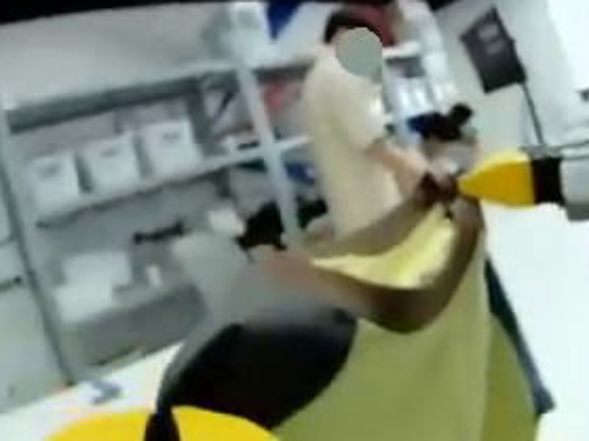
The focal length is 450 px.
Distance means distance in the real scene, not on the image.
**What's the spatial distance between the point at (96,408) and the point at (60,66)? No need to be exact. Answer in a sentence.**
It comes to 2.5 m.

**Could you figure out which of the point at (220,72) and the point at (397,30) is farther away? Answer in a sentence.**
It's the point at (397,30).

**Where along the depth axis is the point at (123,22), counting from the camera? No need to be exact. Tell me briefly.**
Roughly 2.9 m.

